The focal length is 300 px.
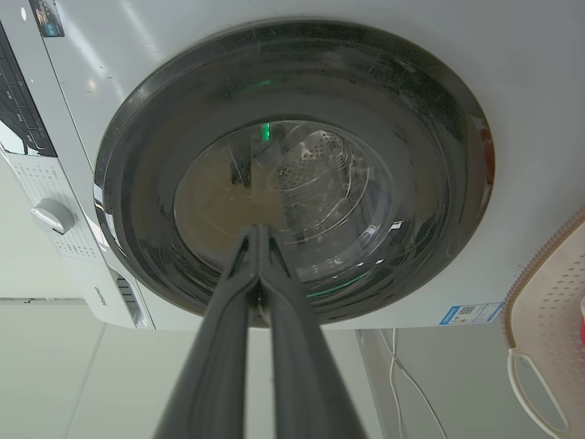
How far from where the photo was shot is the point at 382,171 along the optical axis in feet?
1.244

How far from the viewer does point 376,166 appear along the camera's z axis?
377mm

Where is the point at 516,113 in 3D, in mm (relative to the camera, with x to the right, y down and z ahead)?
(265, -126, 383)

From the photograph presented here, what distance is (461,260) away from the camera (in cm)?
53.3

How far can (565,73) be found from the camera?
363 millimetres

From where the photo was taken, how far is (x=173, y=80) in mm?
282

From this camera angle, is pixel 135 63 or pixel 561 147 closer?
pixel 135 63

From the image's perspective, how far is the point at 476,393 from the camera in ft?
2.530

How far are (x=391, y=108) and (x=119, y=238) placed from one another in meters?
0.375

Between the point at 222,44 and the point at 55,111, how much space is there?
236 millimetres

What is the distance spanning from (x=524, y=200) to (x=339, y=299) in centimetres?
31.2

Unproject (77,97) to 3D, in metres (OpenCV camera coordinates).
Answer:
(-0.256, -0.146, 0.325)

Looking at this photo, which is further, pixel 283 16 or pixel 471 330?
pixel 471 330

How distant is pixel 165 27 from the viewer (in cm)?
27.0

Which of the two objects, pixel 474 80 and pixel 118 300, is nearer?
pixel 474 80

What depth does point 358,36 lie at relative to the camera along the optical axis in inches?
11.28

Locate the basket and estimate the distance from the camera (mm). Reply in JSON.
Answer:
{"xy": [556, 292], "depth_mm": 464}

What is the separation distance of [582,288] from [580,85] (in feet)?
0.884
